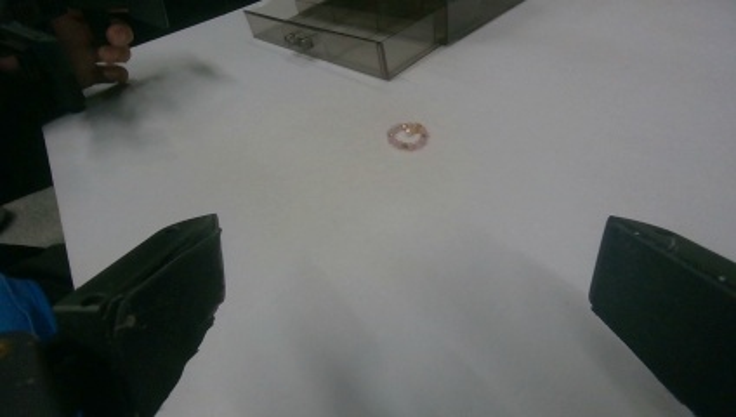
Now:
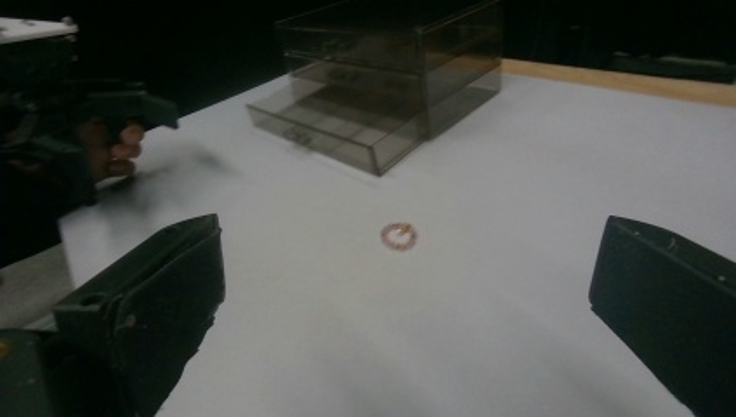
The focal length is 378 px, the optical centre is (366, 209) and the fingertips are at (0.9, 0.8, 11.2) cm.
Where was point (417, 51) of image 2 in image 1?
out of view
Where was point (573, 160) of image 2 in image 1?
[613, 63]
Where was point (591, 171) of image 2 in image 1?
[633, 73]
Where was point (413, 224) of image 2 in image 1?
[424, 125]
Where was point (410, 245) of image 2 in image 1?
[420, 145]
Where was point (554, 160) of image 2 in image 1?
[591, 63]
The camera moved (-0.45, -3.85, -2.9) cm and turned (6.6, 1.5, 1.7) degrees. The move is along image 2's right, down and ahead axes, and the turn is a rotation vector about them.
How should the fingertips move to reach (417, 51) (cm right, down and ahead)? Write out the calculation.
In image 1: out of view, so can't triangulate
Depth by eye ≈ 32.6 cm
Right of the camera = (x − centre x) × depth / focal length = (417 − 366) × 32.6 / 378 = 4.4 cm
Down from the camera = (y − centre y) × depth / focal length = (51 − 209) × 32.6 / 378 = -13.6 cm
Offset = (right, down, depth) − fingertips = (4.4, -13.6, 32.6) − (0.9, 0.8, 11.2) = (3.5, -14.4, 21.4) cm
Between the fingers? no
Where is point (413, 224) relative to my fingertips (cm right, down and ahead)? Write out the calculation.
In image 1: (424, 125)
Lens distortion: small
Corrected for the turn = (424, 125) rotated by (-6.6, -1.5, -1.7) degrees = (411, 168)
Shift in y = 168 − 224 = -56 px
Pixels from centre = 168 − 209 = -41 px
Depth = (focal length × move down − pixels from centre × move ahead) / shift = (378 × (-3.85) − (-41) × (-2.9)) / (-56) = (-1455.3 − 118.9) / (-56) = -1574.2 / (-56) = 28.1 cm
Right of the camera = (x − centre x) × depth / focal length = (413 − 366) × 28.1 / 378 = 3.5 cm
Down from the camera = (y − centre y) × depth / focal length = (224 − 209) × 28.1 / 378 = 1.1 cm
Offset = (right, down, depth) − fingertips = (3.5, 1.1, 28.1) − (0.9, 0.8, 11.2) = (2.6, 0.3, 16.9) cm
Between the fingers? no
